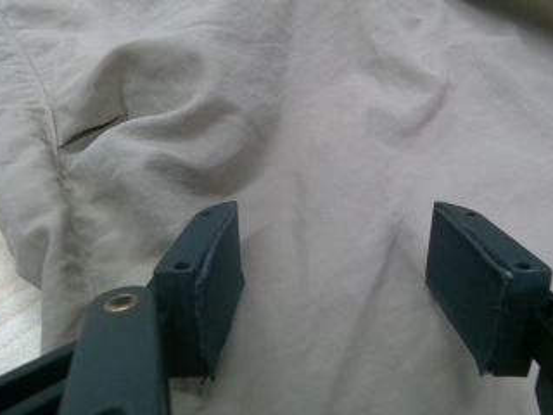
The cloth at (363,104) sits 5.5 inches from the camera.
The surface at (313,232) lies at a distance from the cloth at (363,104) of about 2.4 inches.
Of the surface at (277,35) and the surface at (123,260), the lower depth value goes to the surface at (123,260).
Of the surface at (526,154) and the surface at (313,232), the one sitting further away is the surface at (526,154).
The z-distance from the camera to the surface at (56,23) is 6.1 inches.
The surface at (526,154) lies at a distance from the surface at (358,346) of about 4.0 inches.
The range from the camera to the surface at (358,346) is 3.4 inches.
